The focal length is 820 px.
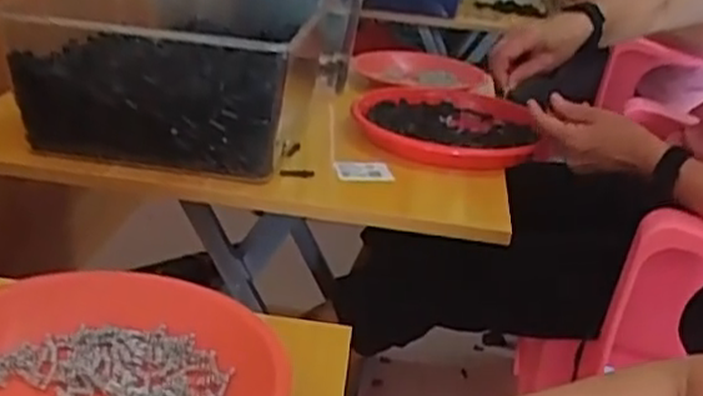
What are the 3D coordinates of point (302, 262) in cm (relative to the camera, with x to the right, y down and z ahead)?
(-7.8, 10.5, 131.7)

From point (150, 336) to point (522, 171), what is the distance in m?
0.51

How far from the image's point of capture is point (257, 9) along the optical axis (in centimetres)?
111.7

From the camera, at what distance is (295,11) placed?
42.82 inches

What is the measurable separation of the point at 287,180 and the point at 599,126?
0.33m

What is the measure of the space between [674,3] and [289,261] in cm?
68.6

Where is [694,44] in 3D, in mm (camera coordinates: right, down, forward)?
(643, -287, 1521)

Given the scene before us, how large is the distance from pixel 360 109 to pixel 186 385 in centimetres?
60.8

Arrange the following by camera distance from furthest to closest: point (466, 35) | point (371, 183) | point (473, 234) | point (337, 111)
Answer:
1. point (466, 35)
2. point (337, 111)
3. point (371, 183)
4. point (473, 234)

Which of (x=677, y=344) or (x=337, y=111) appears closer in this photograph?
(x=677, y=344)

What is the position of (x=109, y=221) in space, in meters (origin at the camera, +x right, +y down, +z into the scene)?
(-0.452, 0.045, 1.537)

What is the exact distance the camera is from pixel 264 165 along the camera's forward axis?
820mm

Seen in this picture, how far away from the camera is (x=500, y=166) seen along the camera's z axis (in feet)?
2.90

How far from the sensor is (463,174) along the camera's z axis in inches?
34.99

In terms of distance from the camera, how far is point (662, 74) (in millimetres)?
1684

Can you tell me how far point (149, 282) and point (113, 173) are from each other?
33.8 cm

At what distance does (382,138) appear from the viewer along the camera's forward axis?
2.979 ft

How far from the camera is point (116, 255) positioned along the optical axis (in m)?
1.62

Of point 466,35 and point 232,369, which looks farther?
point 466,35

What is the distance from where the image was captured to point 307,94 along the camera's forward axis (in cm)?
105.4

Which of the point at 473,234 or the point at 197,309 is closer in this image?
the point at 197,309

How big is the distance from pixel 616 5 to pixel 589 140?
0.26 metres

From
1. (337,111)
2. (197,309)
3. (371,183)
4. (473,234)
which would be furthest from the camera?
(337,111)
